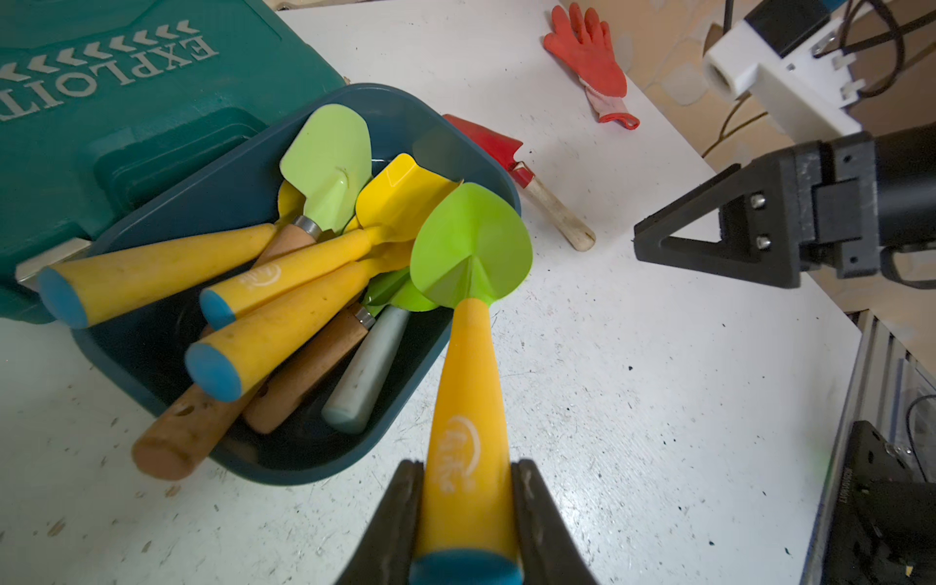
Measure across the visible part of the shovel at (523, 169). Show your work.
Real size ≈ 16.4 cm
Opposite edges: (478, 124), (594, 242)
Size in pixels = √((594 - 478)² + (242 - 124)²) = 165 px
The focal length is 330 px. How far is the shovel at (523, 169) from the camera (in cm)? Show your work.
Depth = focal length × real size / size in pixels = 330 × 16.4 / 165 = 32.8 cm
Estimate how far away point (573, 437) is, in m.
0.27
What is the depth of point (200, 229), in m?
0.19
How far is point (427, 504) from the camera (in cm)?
7.1
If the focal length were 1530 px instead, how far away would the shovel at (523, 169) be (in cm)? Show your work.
Depth = focal length × real size / size in pixels = 1530 × 16.4 / 165 = 152.1 cm
